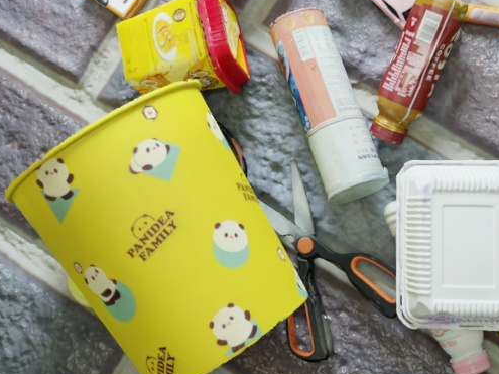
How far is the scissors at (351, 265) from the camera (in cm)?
102.7
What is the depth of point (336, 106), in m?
0.999
